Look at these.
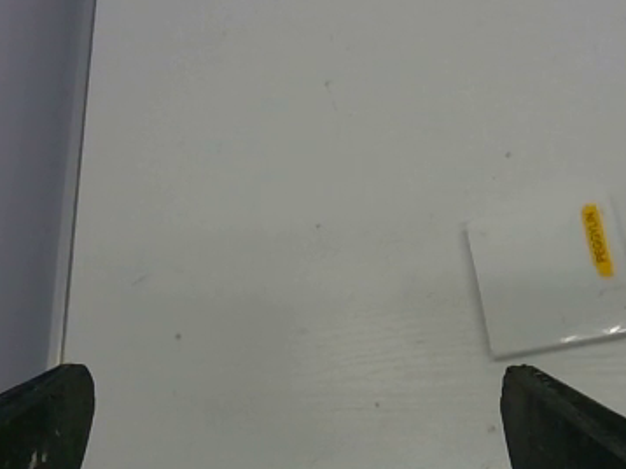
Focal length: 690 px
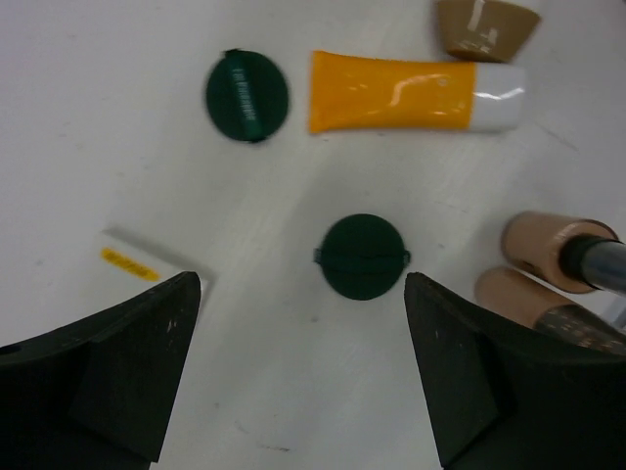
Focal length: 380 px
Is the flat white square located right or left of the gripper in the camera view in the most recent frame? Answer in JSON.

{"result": "left"}

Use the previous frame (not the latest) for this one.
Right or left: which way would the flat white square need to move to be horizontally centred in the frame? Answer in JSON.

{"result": "left"}

